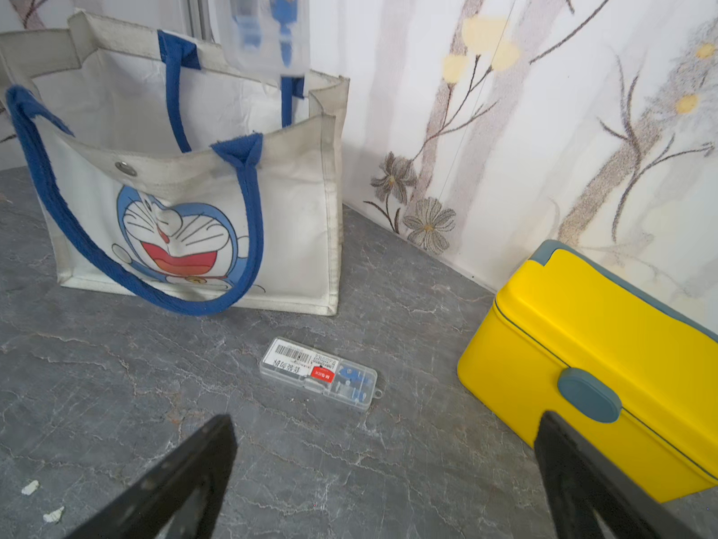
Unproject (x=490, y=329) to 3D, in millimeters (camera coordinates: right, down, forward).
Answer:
(138, 58, 308)

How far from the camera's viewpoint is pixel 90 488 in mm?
256

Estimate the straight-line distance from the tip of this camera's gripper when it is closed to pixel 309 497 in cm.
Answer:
22.8

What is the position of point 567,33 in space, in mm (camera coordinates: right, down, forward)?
(254, -267, 344)

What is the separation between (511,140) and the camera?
0.423 m

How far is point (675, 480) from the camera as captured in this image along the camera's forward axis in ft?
0.752

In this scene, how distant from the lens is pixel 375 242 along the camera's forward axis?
1.794 feet

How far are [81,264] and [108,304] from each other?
0.166ft

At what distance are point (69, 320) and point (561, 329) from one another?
0.496m

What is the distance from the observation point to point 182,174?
22.0cm

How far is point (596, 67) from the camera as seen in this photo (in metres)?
0.340

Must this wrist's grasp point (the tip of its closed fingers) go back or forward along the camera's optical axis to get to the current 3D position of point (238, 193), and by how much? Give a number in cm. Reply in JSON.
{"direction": "forward", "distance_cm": 16.3}

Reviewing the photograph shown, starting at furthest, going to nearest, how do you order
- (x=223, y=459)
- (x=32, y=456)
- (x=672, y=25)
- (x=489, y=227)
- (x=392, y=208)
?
(x=392, y=208), (x=489, y=227), (x=672, y=25), (x=32, y=456), (x=223, y=459)

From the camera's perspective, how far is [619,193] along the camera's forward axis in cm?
37.2

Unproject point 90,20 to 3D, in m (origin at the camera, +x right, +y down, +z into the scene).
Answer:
(-0.271, -0.235, 0.322)

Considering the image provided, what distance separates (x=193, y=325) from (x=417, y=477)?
11.39 inches

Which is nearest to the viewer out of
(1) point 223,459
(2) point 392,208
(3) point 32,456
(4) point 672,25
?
(1) point 223,459

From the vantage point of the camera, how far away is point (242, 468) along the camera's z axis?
0.279m

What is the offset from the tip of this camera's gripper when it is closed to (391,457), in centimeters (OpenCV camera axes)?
(2.6, 12.5, 20.7)

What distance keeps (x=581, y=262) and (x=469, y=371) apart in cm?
17.3

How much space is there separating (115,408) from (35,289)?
7.41 inches

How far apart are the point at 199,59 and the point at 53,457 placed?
1.281 feet

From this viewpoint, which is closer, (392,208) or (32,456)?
(32,456)

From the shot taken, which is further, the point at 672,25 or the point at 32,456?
the point at 672,25

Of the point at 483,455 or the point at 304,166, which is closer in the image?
the point at 304,166

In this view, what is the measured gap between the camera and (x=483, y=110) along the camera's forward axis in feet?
1.408

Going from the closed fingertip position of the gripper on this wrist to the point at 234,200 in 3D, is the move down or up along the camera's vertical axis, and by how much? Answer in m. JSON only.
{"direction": "up", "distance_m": 0.104}
